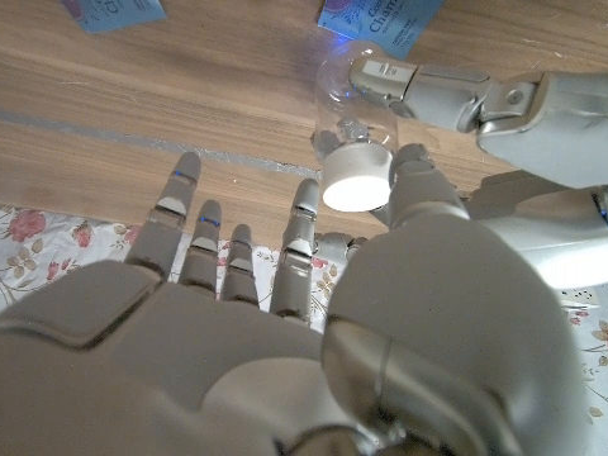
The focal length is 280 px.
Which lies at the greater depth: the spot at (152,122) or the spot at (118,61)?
spot at (152,122)

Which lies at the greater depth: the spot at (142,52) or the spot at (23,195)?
spot at (23,195)

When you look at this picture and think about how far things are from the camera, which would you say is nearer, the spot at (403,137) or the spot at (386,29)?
spot at (386,29)

